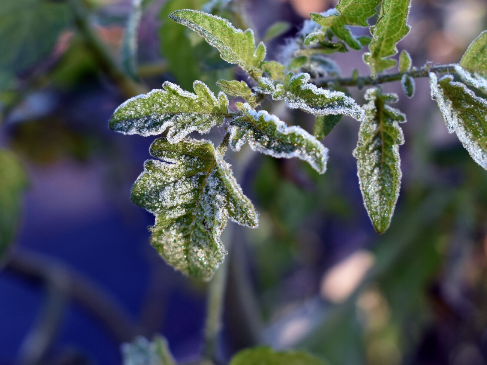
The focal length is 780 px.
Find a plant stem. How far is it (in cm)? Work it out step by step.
Location: (383, 77)
Edge pixels: (315, 84), (454, 67)
Size in the image = √((454 - 315)² + (84 - 67)²) = 140 px
Physical size ≈ 4.0 cm
Depth = focal length · physical size / size in the image = 780 · 4.0 / 140 = 22.3 cm
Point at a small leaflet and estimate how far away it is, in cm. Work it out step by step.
Location: (379, 157)
Edge pixels: (379, 89), (379, 232)
Size in the image = 232 - 89 = 143 px
Physical size ≈ 4.0 cm
Depth = focal length · physical size / size in the image = 780 · 4.0 / 143 = 21.8 cm
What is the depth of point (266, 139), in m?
0.210
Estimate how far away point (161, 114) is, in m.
0.213
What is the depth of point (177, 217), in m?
0.216
